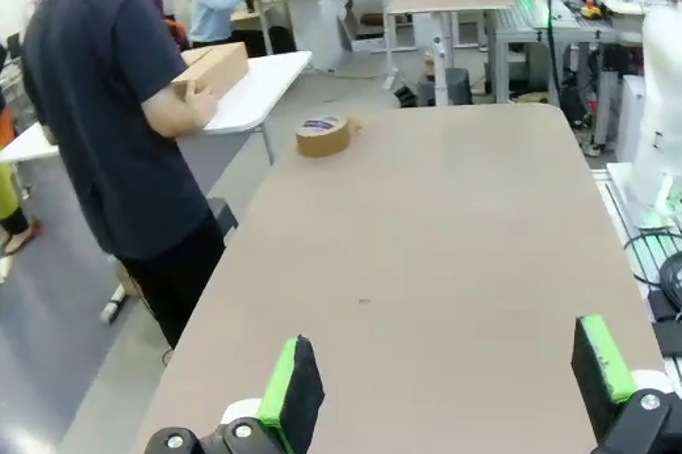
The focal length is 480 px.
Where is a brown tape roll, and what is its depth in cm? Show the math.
Location: (323, 135)
Endpoints: (296, 136), (351, 136)
Size in the image = 351 - 296 = 55 px
Real size: about 11.0 cm
Distance = focal length * real size / size in the image = 480 * 11.0 / 55 = 96.0 cm
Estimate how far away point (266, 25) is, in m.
3.731
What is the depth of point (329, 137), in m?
0.908
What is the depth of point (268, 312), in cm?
59.4
